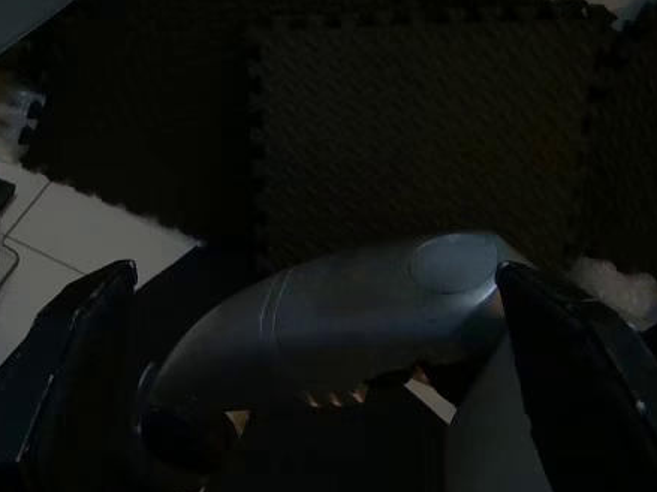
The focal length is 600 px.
A string stretched from the point at (406, 250) to the point at (84, 464) would measure 305 millimetres.
Looking at the point at (406, 250) and the point at (641, 370), the one further back is the point at (406, 250).
The point at (514, 148) appears at a camera distance of 885 millimetres.
The 3D distance between the point at (641, 370) and the point at (472, 5) comes to 830 millimetres.
Comparing the point at (84, 464) with the point at (472, 5), the object at greater depth is the point at (472, 5).
